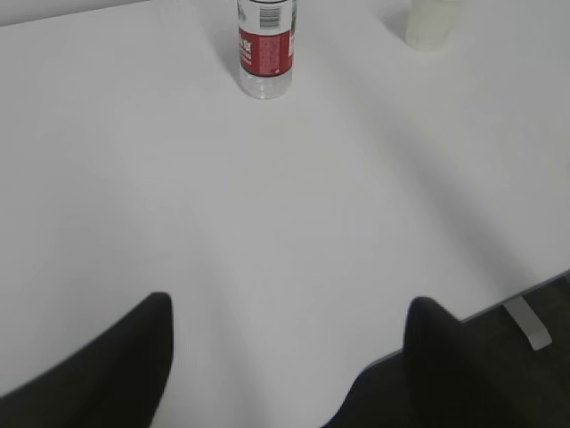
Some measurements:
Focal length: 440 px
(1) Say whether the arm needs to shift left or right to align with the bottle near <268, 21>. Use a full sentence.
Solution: From the hand's current position, the bottle near <268, 21> is to the left.
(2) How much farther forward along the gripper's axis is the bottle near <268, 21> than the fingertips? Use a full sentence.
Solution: Depth-wise, along the approach, the bottle near <268, 21> lies in front of the fingers by 0.370 meters.
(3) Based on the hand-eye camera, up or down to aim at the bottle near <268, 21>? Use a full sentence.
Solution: To point right at the bottle near <268, 21>, the image-frame shift for the gripper is up.
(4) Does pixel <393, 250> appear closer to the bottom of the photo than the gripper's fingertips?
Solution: No.
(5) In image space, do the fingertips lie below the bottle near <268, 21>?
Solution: Yes.
